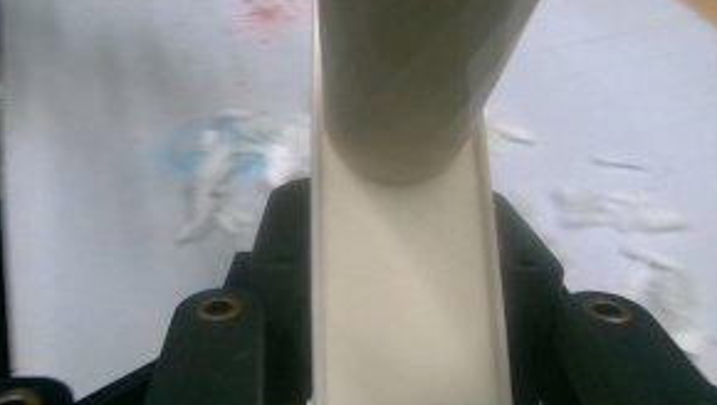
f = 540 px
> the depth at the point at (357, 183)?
Estimated at 0.089 m.
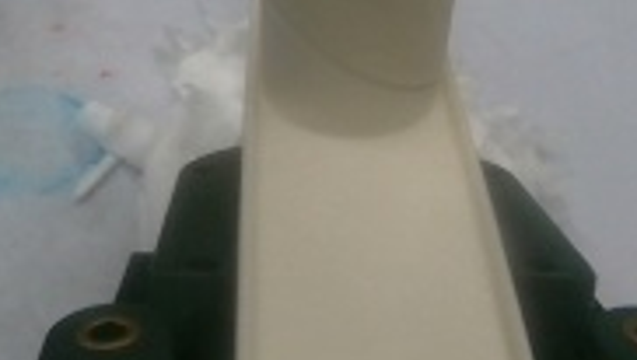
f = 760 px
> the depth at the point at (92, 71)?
Estimated at 0.239 m.
